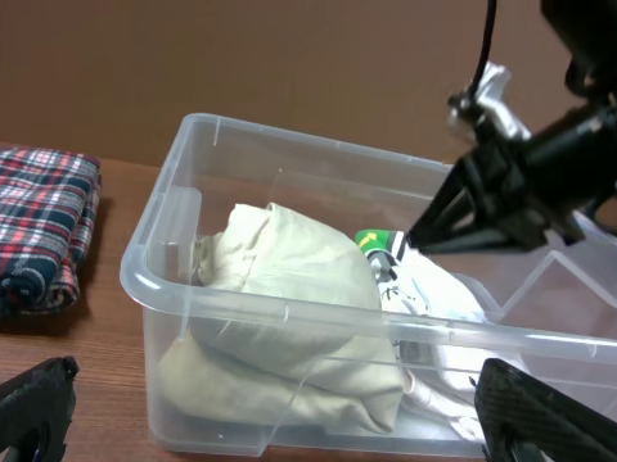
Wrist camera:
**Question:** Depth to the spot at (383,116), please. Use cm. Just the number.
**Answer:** 60.7

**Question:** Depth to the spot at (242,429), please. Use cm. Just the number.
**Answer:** 24.2

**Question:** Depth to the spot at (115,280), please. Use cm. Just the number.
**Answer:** 36.1

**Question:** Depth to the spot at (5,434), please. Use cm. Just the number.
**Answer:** 6.8

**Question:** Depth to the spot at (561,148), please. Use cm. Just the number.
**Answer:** 26.1

